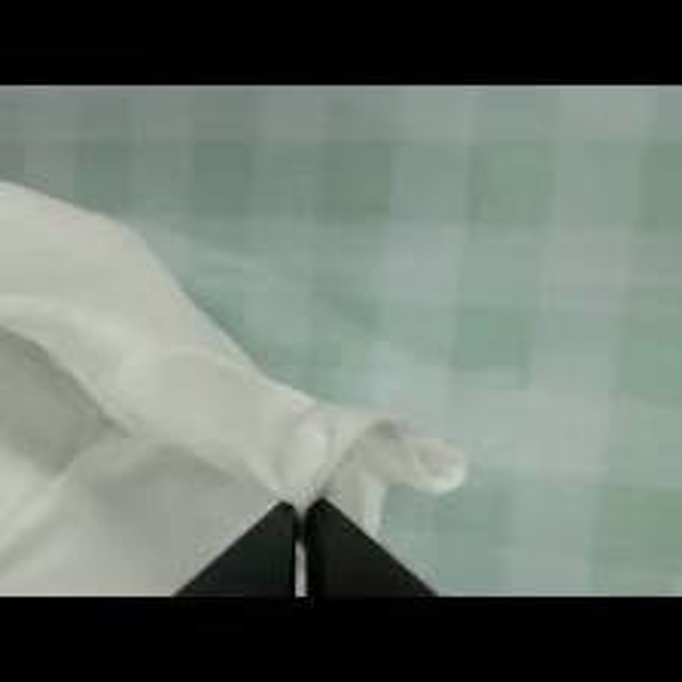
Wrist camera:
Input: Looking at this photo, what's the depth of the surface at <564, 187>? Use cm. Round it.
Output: 34 cm
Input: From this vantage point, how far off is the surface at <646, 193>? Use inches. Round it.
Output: 13 in
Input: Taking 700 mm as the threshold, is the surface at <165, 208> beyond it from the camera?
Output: No
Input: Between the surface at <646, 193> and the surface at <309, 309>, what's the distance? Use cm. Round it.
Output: 17 cm
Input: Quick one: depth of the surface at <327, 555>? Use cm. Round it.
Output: 15 cm
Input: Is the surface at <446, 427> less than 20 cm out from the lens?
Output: No
